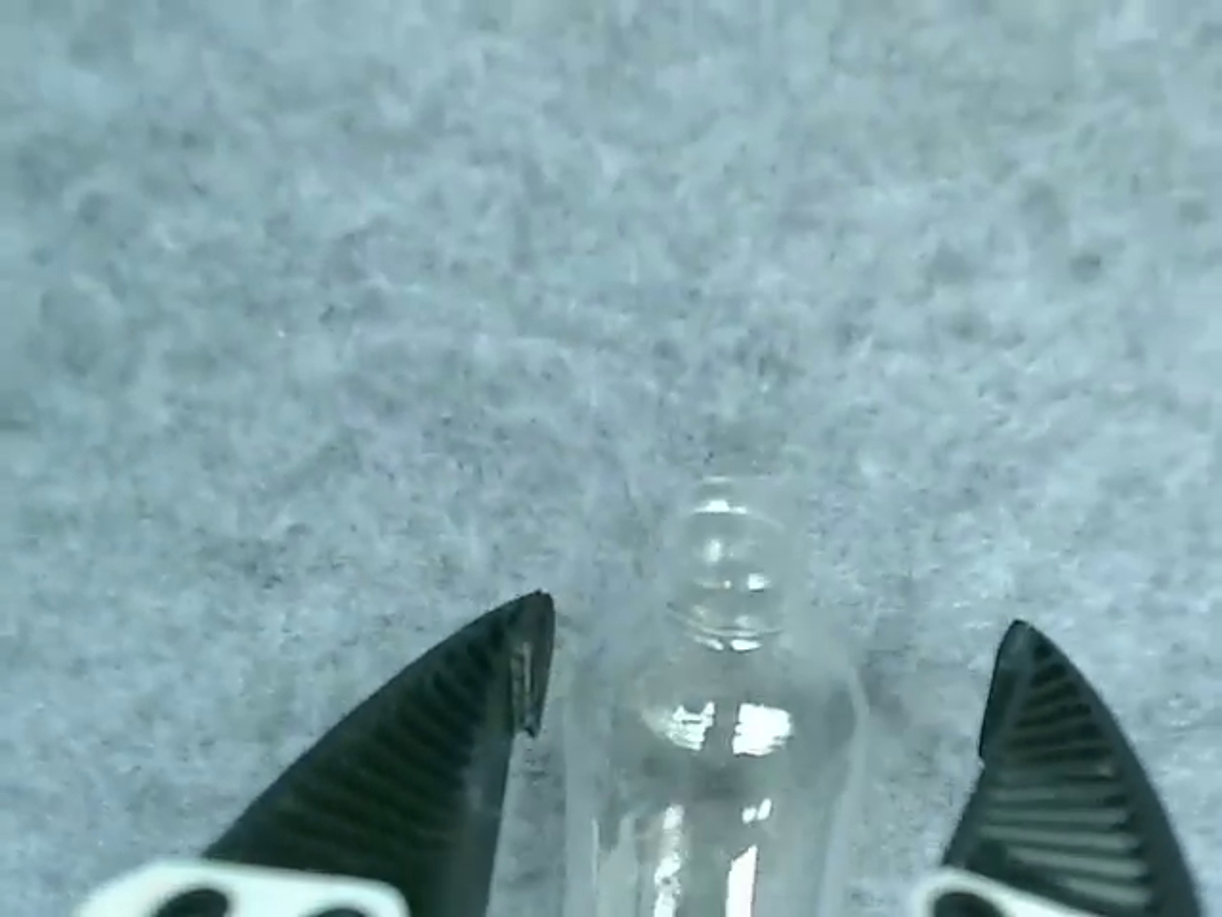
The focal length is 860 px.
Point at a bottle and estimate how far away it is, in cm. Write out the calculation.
Pixel: (715, 721)
Opposite edges: (568, 696), (862, 696)
Apparent size = 862 − 568 = 294 px
True size ≈ 4.7 cm
Depth = focal length × true size / apparent size = 860 × 4.7 / 294 = 13.7 cm
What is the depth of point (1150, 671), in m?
0.137
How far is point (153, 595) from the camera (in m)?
0.136
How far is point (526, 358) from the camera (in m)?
0.119
